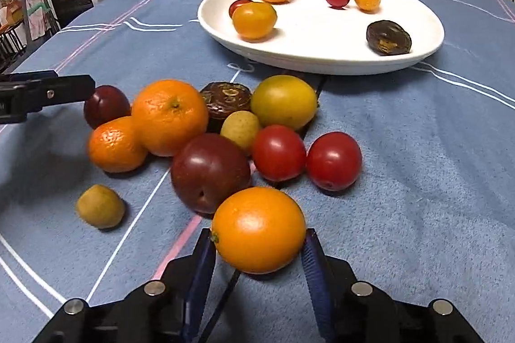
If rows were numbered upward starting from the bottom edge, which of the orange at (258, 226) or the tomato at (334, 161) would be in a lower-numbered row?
the orange

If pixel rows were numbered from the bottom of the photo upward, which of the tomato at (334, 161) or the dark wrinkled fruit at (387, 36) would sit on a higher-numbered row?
the dark wrinkled fruit

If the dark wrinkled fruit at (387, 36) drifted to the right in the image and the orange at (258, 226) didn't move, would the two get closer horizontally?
no

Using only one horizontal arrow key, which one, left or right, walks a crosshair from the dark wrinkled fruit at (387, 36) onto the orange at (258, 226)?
left

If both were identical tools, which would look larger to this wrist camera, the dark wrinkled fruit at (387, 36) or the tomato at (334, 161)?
the tomato

